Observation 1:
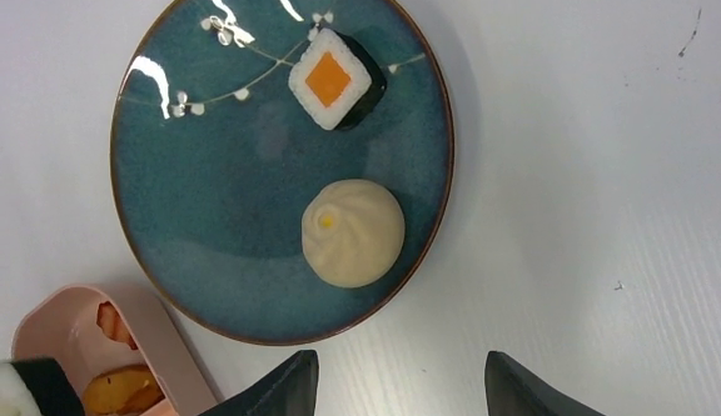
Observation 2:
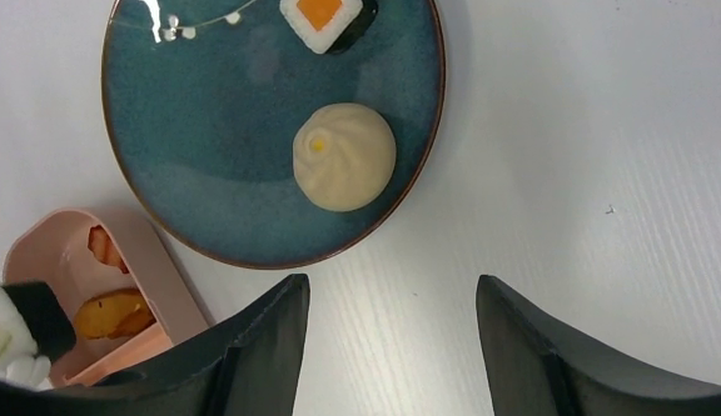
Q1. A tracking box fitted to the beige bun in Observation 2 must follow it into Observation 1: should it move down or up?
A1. Down

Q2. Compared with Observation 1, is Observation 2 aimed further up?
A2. No

